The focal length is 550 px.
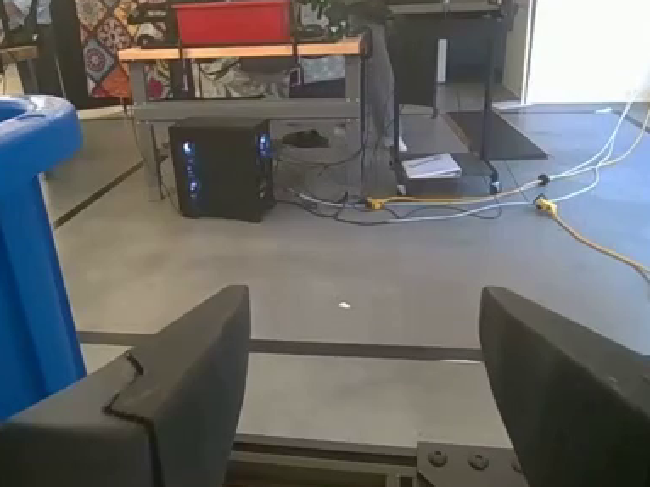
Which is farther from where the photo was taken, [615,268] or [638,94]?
[638,94]

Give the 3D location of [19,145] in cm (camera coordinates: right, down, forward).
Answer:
(-9.9, -3.2, 17.5)

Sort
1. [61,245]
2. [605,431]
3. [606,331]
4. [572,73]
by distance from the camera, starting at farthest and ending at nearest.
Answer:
1. [572,73]
2. [61,245]
3. [606,331]
4. [605,431]

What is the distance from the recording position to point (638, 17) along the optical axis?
4.189 metres

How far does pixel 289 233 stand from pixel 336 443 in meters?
2.324

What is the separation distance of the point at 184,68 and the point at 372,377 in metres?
1.997

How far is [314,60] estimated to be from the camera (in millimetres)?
2883

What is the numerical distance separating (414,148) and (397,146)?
30.5 cm

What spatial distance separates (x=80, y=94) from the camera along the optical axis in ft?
16.306

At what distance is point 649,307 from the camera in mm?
1946

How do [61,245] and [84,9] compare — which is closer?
[61,245]

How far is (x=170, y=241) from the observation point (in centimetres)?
256.1

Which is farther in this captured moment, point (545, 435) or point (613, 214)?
point (613, 214)

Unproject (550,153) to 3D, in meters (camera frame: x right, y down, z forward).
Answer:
(1.445, -0.578, 3.519)

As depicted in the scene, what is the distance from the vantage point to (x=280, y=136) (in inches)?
119.02

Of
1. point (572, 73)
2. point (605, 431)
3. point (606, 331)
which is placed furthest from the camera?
point (572, 73)

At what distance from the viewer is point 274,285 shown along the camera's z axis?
2.163 meters

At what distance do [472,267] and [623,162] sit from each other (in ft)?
5.704

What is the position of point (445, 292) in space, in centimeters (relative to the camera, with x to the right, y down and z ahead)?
(45.4, 18.5, 208.8)

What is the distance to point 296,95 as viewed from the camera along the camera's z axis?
292.1cm

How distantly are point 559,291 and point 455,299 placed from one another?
40.0 cm

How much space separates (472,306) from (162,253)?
1.356m

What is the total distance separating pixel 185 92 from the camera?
2.929 metres
